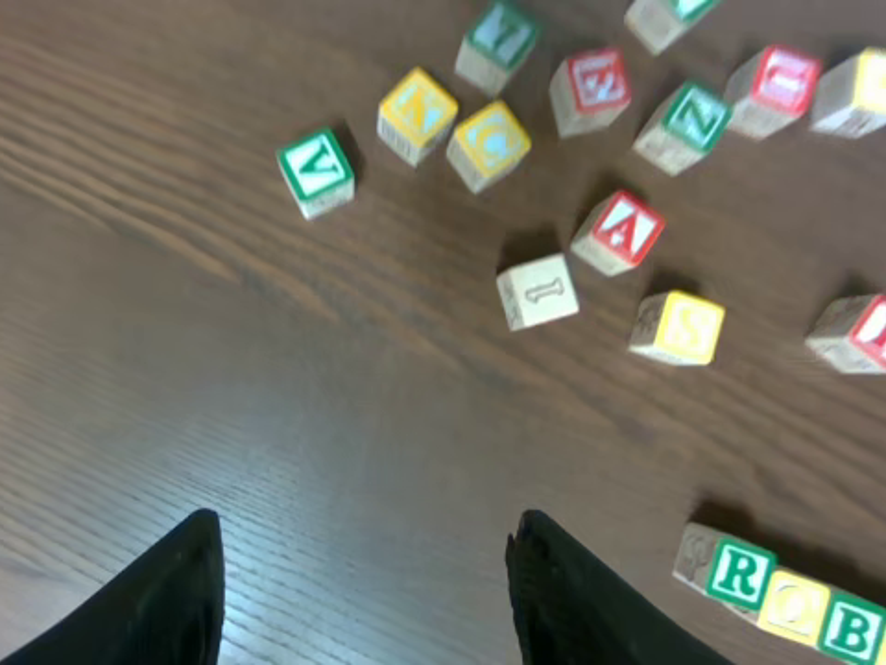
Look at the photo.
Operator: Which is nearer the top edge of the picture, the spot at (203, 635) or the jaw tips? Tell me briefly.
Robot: The jaw tips are nearer the top of the picture than the spot at (203, 635).
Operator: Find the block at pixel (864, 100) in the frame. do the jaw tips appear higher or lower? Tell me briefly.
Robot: The jaw tips are lower in the frame.
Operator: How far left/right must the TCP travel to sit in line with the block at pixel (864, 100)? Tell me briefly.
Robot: Just about 26.1 centimetres to the right.
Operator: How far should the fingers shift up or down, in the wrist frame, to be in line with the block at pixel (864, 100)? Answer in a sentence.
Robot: I'd say 4.5 centimetres up.
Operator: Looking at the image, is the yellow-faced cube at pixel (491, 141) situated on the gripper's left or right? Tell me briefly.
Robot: Hmm, right.
